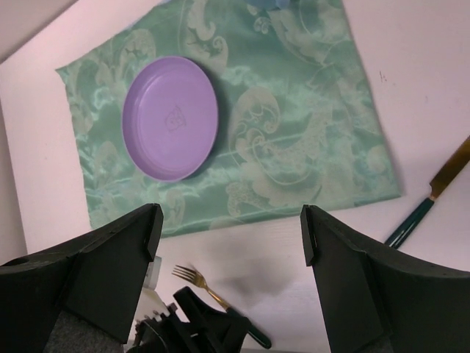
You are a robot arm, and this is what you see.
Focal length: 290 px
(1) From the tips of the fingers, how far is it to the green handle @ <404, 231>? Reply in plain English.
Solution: 10.6 inches from the fingertips.
